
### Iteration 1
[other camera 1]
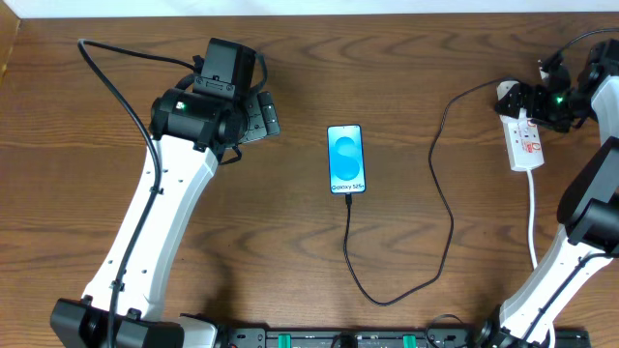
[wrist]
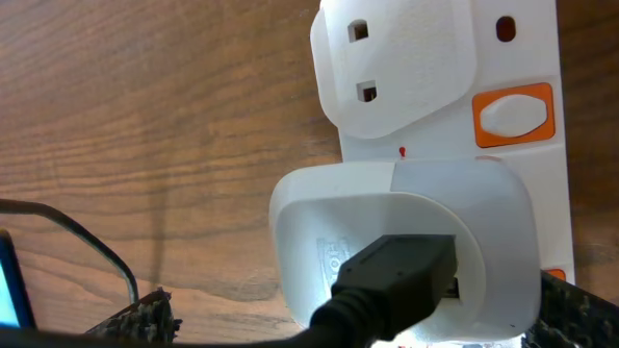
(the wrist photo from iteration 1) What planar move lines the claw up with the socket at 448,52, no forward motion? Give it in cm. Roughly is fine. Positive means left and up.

-3, +7


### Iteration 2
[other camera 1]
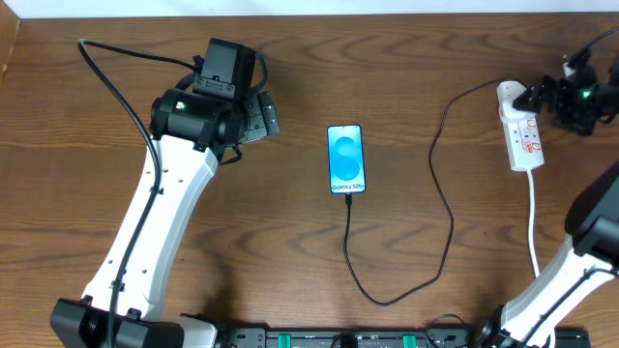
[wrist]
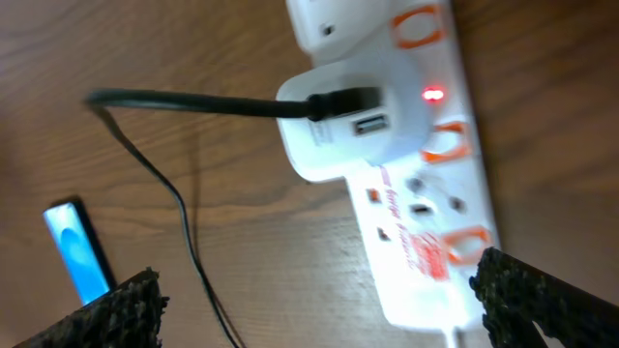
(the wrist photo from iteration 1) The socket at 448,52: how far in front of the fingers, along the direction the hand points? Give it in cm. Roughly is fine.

3

